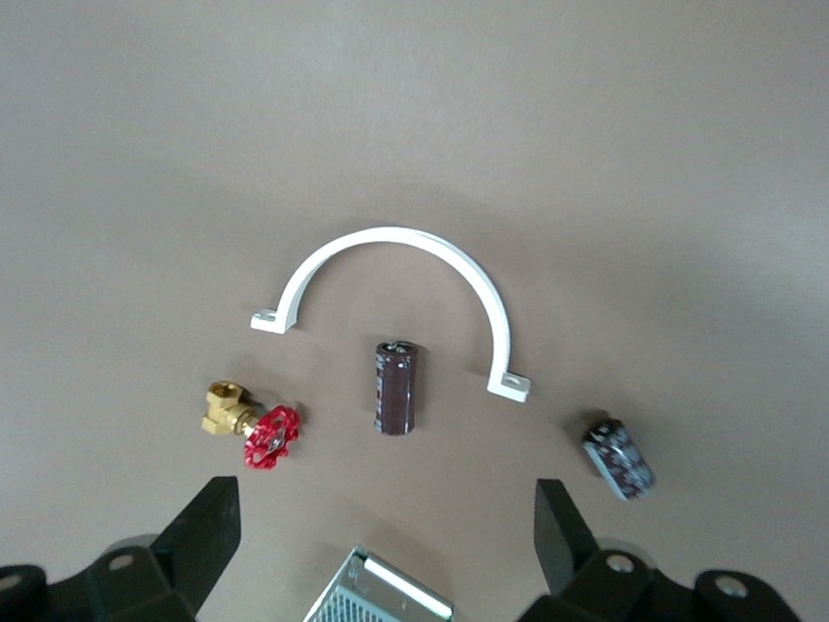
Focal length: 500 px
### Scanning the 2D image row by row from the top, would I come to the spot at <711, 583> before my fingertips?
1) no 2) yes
1)

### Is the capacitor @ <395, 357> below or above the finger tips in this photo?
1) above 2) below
1)

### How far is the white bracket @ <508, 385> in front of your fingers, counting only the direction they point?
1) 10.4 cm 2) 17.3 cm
2)

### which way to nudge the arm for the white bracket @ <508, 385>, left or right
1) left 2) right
2)

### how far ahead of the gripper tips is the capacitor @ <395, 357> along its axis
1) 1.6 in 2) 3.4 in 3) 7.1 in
3)

